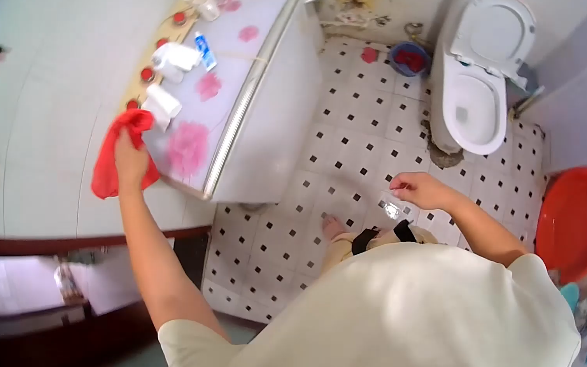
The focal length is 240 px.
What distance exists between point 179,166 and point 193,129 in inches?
4.51

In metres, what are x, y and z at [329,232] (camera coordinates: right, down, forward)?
(0.195, 0.269, 1.283)

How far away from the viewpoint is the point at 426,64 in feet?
3.831

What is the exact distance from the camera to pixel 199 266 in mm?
1494

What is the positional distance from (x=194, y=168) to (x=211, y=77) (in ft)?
0.894

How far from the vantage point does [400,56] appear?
1229 millimetres

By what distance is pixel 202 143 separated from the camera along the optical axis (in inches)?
24.82

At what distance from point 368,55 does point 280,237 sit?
125.6 cm

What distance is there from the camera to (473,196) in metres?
1.089

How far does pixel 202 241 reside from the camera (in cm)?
149.1

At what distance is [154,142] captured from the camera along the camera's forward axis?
2.186 feet

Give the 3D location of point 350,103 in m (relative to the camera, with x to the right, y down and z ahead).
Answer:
(0.338, -0.474, 1.339)

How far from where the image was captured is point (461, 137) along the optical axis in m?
0.892

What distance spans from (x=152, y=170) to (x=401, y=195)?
620 millimetres

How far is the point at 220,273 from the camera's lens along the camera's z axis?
4.777ft

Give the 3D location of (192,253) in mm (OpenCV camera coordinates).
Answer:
(-702, 485, 1509)

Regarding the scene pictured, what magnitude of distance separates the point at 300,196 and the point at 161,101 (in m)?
0.928
